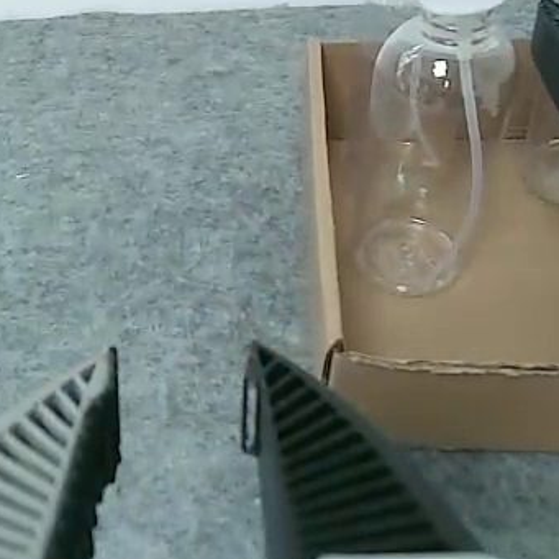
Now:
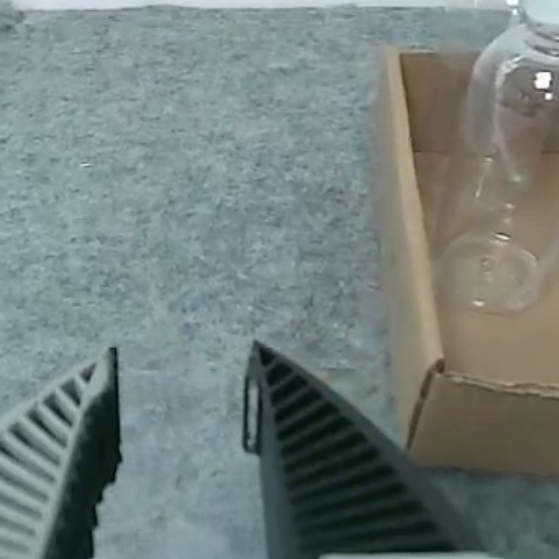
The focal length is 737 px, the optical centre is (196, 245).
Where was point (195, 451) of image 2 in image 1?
[136, 459]
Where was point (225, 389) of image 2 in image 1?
[165, 394]
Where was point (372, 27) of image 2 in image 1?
[306, 26]
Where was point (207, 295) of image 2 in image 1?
[146, 301]
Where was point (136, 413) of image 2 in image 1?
hidden
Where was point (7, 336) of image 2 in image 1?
out of view
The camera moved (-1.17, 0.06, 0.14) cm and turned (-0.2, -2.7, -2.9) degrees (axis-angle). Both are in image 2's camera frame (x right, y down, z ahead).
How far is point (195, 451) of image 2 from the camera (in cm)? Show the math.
Same point in image 1: (136, 459)
Lens distortion: small
Corrected for the turn = (136, 459) rotated by (0.2, 2.7, 2.9) degrees = (160, 453)
Shift in x = 160 - 195 = -35 px
Pixels from centre = 160 - 196 = -36 px
Depth = (focal length · move right - pixels from centre · move ahead) / shift = (737 · (-1.17) - (-36) · 0.14) / (-35) = (-862.29 - (-5.04)) / (-35) = -857.25 / (-35) = 24.5 cm
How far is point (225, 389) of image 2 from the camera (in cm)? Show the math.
Same point in image 1: (165, 394)
Lens distortion: small
Corrected for the turn = (165, 394) rotated by (0.2, 2.7, 2.9) degrees = (192, 390)
Shift in x = 192 - 225 = -33 px
Pixels from centre = 192 - 196 = -4 px
Depth = (focal length · move right - pixels from centre · move ahead) / shift = (737 · (-1.17) - (-4) · 0.14) / (-33) = (-862.29 - (-0.56)) / (-33) = -861.73 / (-33) = 26.1 cm
